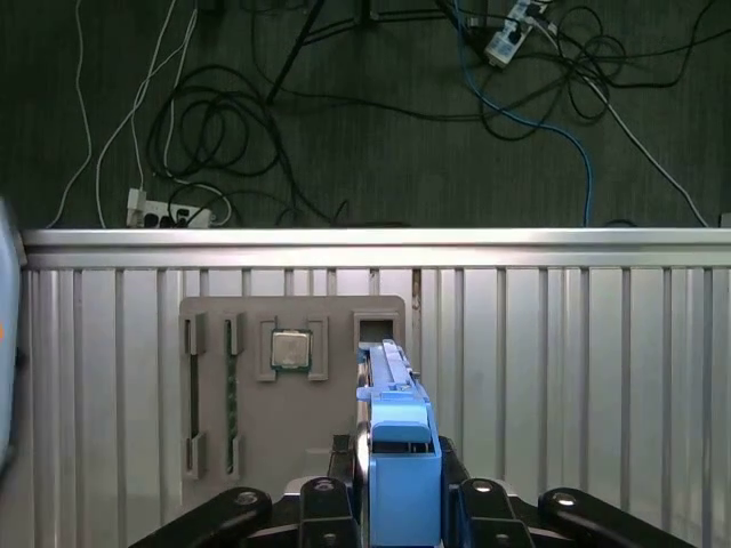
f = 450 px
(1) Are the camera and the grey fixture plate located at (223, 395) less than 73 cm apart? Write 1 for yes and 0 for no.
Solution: 1
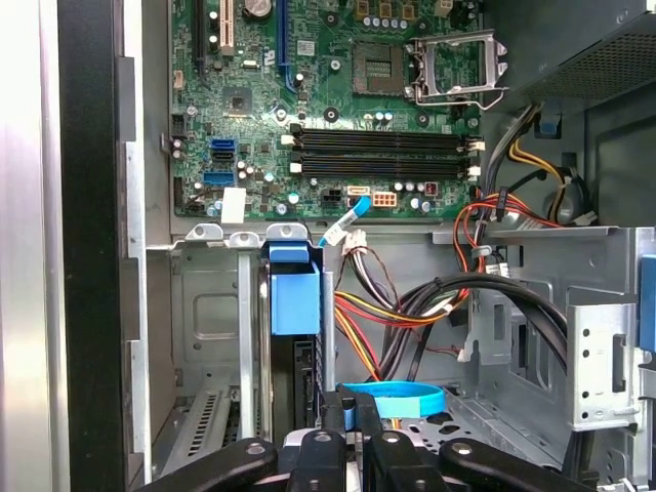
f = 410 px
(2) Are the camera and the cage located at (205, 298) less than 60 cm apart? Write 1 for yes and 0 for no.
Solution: 1
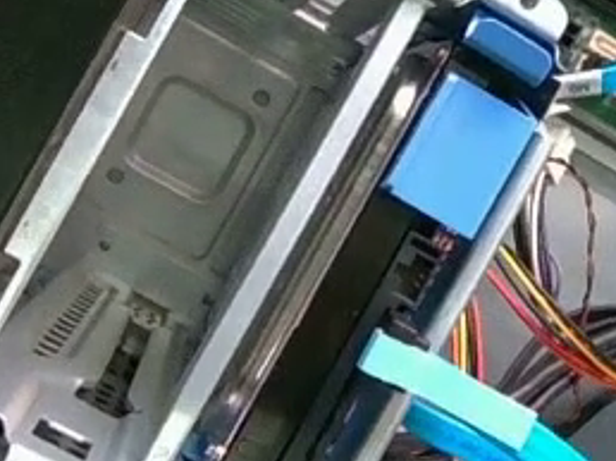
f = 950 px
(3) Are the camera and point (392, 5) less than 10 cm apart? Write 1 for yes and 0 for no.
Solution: 0
